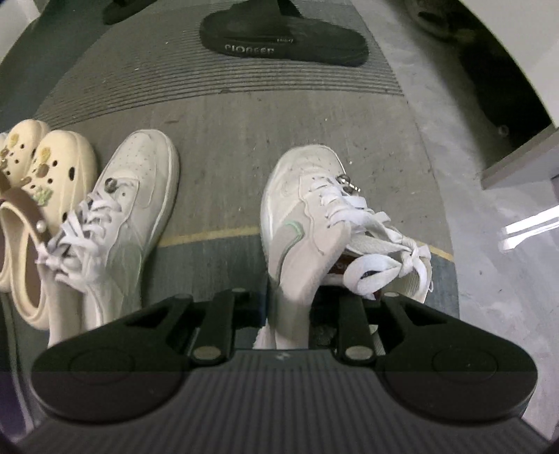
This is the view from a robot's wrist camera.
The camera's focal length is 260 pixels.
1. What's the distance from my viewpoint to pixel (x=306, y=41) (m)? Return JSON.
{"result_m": 0.323}
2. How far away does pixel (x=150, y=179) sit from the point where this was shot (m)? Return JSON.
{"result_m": 0.231}
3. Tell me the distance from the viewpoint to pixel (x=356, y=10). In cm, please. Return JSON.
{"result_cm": 40.5}
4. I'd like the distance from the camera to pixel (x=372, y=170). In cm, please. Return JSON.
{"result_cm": 31.1}
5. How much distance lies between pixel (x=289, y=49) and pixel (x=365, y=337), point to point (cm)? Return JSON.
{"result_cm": 38.9}
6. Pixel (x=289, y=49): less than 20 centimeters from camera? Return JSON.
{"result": false}
